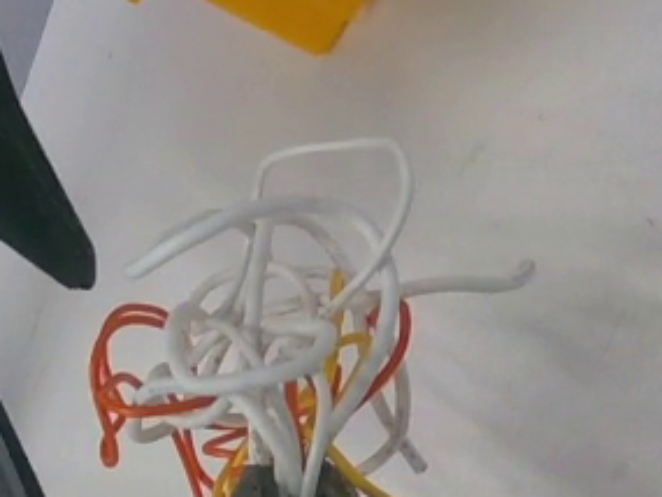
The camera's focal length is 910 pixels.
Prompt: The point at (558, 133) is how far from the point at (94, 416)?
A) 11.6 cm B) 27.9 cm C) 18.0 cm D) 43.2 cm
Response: B

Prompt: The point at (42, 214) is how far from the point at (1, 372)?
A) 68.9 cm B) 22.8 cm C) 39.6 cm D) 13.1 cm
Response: C

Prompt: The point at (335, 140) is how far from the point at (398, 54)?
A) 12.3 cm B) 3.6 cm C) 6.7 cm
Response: B

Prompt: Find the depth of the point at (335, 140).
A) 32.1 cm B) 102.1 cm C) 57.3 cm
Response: A

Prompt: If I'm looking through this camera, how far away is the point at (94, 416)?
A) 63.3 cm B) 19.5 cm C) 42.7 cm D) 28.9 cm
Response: C

